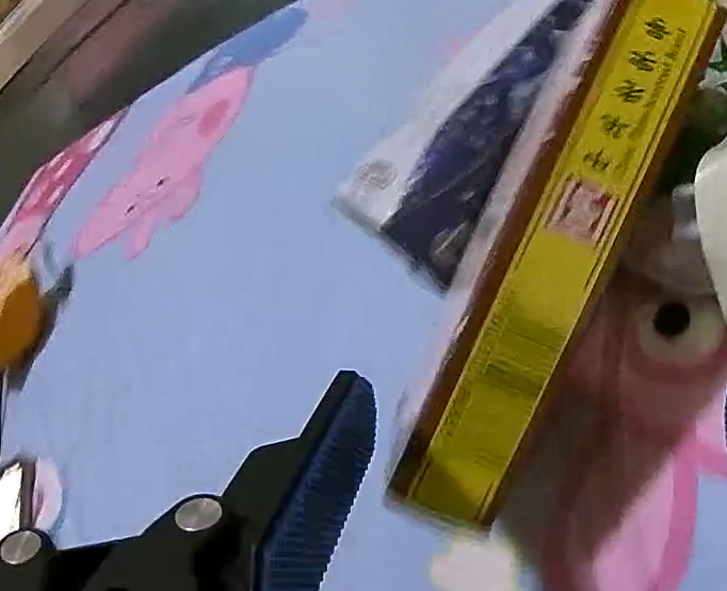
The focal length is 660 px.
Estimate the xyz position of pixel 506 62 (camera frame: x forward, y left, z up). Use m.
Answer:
(0.174, -0.039, 0.066)

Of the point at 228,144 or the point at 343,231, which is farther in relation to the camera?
the point at 228,144

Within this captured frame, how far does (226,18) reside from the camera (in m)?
0.686

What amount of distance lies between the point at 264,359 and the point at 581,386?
0.134 metres

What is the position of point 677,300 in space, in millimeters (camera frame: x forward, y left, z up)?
(163, -84, -3)

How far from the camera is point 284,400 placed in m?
0.244

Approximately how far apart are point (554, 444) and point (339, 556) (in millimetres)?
79

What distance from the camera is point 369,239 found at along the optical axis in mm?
257

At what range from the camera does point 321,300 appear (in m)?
0.257

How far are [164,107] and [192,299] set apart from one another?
259 millimetres

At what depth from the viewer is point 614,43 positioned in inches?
4.37

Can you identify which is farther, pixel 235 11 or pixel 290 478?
pixel 235 11

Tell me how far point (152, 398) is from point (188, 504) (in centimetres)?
22.5

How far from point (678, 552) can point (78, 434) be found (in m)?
0.302

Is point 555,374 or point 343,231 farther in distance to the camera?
point 343,231

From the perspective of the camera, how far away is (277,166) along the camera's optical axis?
12.96 inches

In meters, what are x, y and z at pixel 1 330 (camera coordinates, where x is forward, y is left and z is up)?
(0.394, 0.248, -0.030)

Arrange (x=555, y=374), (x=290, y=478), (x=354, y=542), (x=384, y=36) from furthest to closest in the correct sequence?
(x=384, y=36)
(x=354, y=542)
(x=555, y=374)
(x=290, y=478)

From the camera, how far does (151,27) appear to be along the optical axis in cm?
68.3

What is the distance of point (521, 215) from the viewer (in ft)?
0.391

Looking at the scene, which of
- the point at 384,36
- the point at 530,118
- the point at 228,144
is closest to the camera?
the point at 530,118

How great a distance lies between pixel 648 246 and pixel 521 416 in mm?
45

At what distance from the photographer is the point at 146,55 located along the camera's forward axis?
708mm
